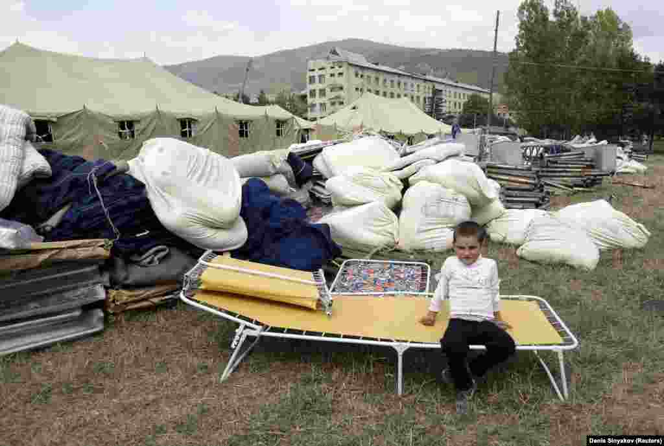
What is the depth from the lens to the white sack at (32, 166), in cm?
337.9
